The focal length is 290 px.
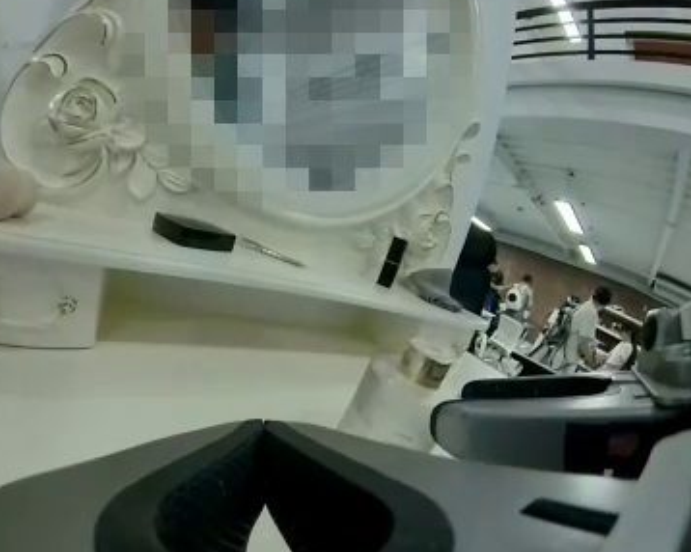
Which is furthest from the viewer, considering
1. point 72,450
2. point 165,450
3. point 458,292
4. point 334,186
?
point 458,292

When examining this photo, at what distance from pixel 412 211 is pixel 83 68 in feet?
1.533

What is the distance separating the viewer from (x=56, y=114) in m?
0.157

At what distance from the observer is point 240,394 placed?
221mm

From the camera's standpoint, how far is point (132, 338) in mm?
209

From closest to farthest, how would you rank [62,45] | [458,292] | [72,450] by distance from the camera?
[72,450] < [62,45] < [458,292]

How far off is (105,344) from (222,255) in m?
0.133

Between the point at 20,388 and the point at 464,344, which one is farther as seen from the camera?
the point at 464,344

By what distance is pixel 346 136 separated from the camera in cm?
38.8

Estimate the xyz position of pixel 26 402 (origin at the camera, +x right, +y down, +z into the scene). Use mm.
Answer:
(-187, 81, 100)

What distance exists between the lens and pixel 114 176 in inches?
8.61

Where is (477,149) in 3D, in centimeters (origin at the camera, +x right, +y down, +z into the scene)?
(26.6, -24.2, 55.3)

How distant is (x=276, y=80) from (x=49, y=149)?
0.855ft

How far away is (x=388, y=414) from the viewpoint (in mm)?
176

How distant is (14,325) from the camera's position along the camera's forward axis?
0.118 metres

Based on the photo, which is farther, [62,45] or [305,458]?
[62,45]

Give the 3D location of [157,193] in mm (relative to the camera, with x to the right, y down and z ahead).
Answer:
(-189, -88, 252)

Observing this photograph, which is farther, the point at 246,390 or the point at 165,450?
the point at 246,390

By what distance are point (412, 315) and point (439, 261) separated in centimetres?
17.6

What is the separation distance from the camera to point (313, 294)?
280 millimetres

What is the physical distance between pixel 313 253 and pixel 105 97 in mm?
302

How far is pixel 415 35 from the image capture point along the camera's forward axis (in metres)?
0.422

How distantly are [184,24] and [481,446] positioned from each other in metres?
0.400
